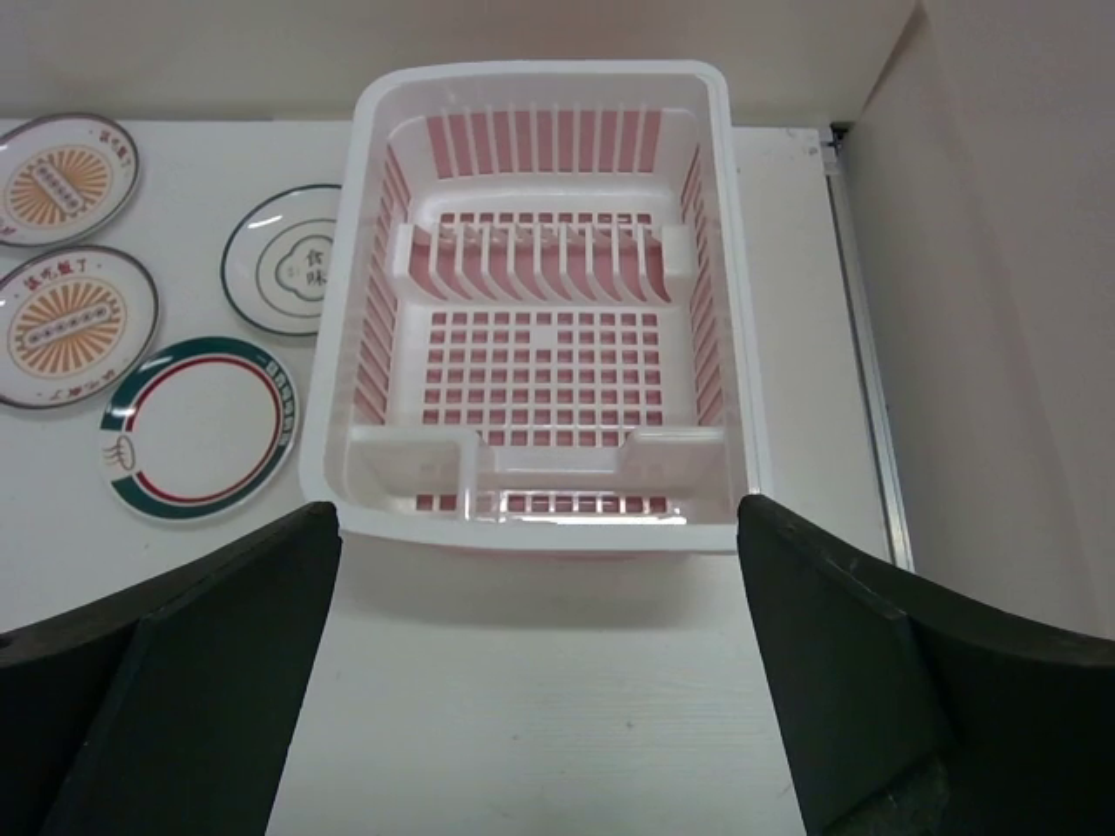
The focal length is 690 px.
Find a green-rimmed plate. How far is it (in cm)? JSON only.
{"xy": [199, 425], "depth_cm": 62.1}
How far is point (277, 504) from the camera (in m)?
0.597
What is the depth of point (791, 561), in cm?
11.2
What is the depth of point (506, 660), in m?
0.551
